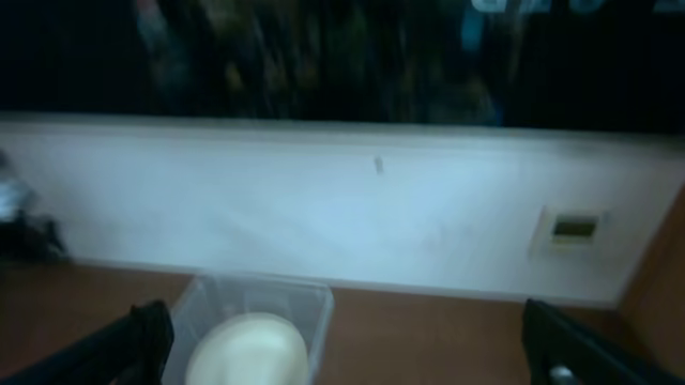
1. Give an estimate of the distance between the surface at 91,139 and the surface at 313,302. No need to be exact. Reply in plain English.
The actual distance between the surface at 91,139 and the surface at 313,302 is close to 60 cm.
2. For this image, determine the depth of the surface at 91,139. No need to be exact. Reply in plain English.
The depth of the surface at 91,139 is 75 cm.
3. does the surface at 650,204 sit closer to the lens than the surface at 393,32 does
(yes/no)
No.
